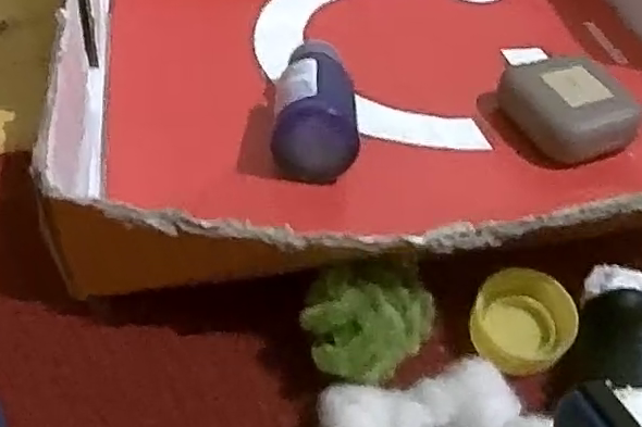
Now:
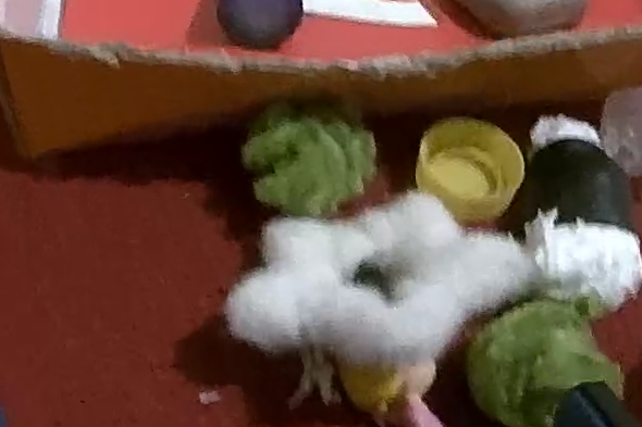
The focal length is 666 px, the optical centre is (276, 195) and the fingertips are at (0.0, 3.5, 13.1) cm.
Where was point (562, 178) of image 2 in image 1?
[613, 337]
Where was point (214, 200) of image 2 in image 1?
[270, 354]
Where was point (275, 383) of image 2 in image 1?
out of view
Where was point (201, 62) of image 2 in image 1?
[263, 236]
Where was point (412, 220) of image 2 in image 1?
[468, 389]
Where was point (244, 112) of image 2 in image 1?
[302, 271]
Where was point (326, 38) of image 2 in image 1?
[382, 169]
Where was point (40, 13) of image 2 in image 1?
[83, 134]
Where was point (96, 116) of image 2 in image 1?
[149, 270]
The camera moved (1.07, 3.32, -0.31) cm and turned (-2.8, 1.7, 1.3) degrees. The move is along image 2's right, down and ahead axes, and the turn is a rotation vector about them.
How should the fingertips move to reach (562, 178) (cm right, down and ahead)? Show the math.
Same point in image 1: (613, 337)
Lens distortion: too large to triangulate
Estimated depth ≈ 17.0 cm
Right of the camera ≈ 7.8 cm
Down from the camera ≈ -0.4 cm
Offset = (right, down, depth) − fingertips = (7.8, -0.4, 17.0) − (0.0, 3.5, 13.1) = (7.8, -3.9, 3.9) cm
Would the fingertips close on that exact spot? no
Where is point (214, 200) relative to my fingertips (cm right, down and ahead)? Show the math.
Same point in image 1: (270, 354)
Lens distortion: small
With the camera's turn undone = (270, 354) rotated by (2.8, -1.7, -1.3) degrees = (254, 320)
Parallax in y = 320 − 200 = 120 px
Pixels from centre = 320 − 195 = 125 px
Depth = (focal length × move down − pixels from centre × move ahead) / parallax = (666 × 3.32 − 125 × (-0.31)) / 120 = (2211.12 − (-38.75)) / 120 = 2249.87 / 120 = 18.7 cm
Right of the camera = (x − centre x) × depth / focal length = (214 − 276) × 18.7 / 666 = -1.7 cm
Down from the camera = (y − centre y) × depth / focal length = (200 − 195) × 18.7 / 666 = 0.1 cm
Offset = (right, down, depth) − fingertips = (-1.7, 0.1, 18.7) − (0.0, 3.5, 13.1) = (-1.7, -3.4, 5.6) cm
Would the fingertips close on that exact spot? no
